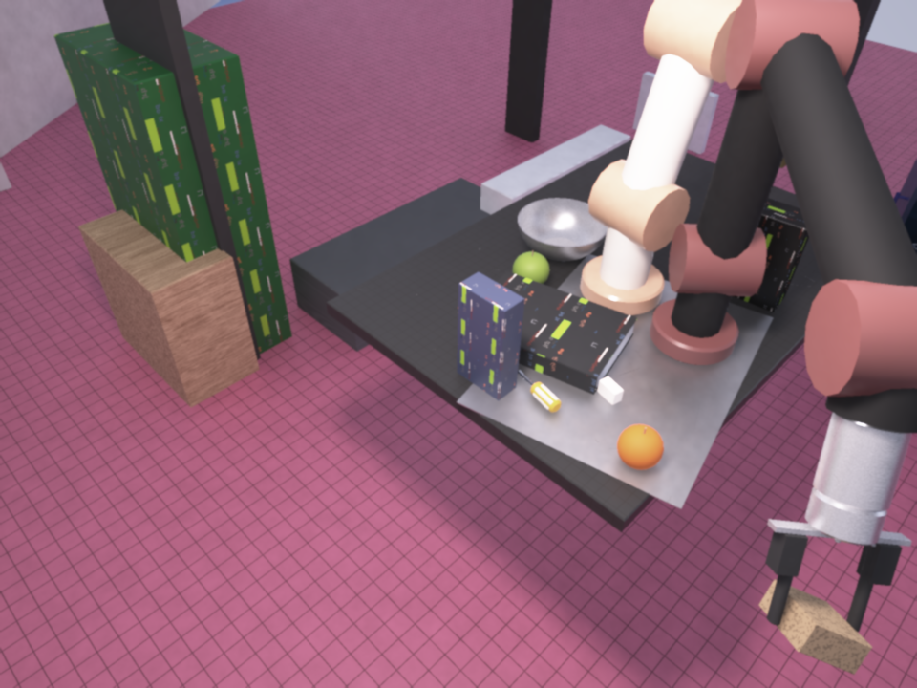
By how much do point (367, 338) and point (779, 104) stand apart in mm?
687

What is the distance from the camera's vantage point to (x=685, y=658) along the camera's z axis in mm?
1533

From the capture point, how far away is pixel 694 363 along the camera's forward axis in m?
1.092

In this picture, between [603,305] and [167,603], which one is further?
[167,603]

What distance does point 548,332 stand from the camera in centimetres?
109.9

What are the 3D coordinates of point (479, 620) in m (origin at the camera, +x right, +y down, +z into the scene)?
(0.049, 0.626, 1.591)

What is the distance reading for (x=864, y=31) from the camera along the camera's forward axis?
3436 millimetres

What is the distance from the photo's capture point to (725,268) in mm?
995

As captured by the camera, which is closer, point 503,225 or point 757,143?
point 757,143

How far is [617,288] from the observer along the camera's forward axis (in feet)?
3.887

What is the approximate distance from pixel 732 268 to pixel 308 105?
3.150 metres

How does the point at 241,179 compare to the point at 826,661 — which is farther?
the point at 241,179

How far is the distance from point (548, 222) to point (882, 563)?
866 millimetres

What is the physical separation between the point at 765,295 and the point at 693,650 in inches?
32.87

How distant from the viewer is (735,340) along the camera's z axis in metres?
1.095

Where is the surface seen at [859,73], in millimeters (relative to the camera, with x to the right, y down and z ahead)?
(2363, -1597, 4142)

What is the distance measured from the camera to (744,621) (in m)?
1.598
